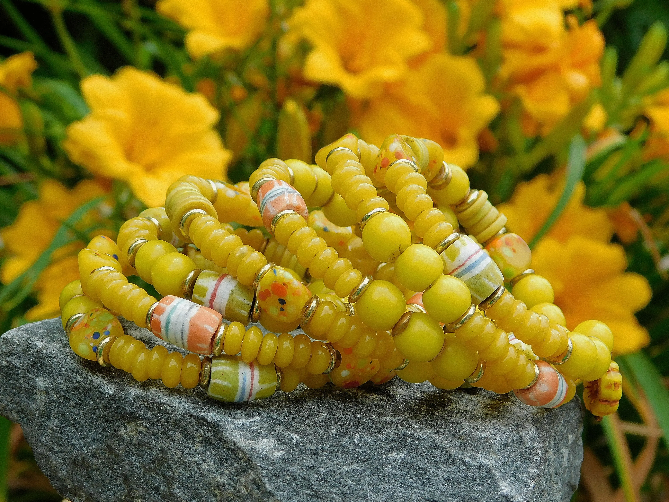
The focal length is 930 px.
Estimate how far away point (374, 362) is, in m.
0.164
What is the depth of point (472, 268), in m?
0.156
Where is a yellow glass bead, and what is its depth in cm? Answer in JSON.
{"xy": [418, 267], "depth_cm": 15.1}
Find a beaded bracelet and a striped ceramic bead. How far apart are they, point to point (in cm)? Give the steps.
Beaded bracelet: pixel (368, 291), depth ≈ 15.4 cm
Striped ceramic bead: pixel (185, 324), depth ≈ 15.5 cm
Difference in the image plane ≈ 3.1 cm
Depth difference = 15.5 - 15.4 = 0.1 cm
Total distance = √(difference in the image plane² + depth difference²) = √(3.1² + 0.1²) = 3.1 cm
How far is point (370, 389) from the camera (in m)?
0.174
